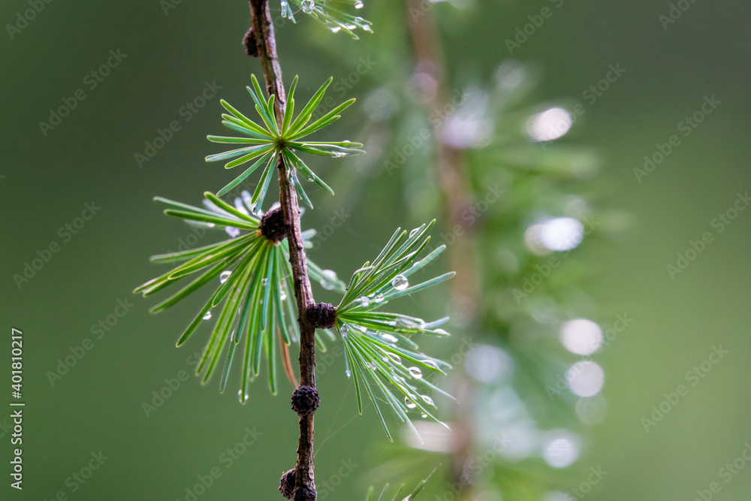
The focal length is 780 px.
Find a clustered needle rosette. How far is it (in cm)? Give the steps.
Pixel: (391, 331)
Endpoints: (391, 439), (397, 229)
Span in the image = √((397 - 391)² + (439 - 229)²) = 210 px
Real span ≈ 4.0 cm
Distance = focal length · real span / span in the image = 780 · 4.0 / 210 = 14.9 cm
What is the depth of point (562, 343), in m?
0.215
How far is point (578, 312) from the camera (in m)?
0.216
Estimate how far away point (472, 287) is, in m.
0.216
